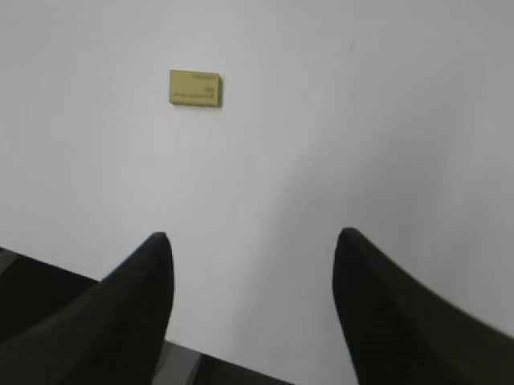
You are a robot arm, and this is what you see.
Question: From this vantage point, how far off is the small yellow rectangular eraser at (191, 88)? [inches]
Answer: roughly 9.9 in

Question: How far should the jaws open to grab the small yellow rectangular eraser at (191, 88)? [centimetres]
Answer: roughly 2.1 cm

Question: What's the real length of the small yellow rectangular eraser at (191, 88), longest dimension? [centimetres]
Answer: roughly 3.2 cm

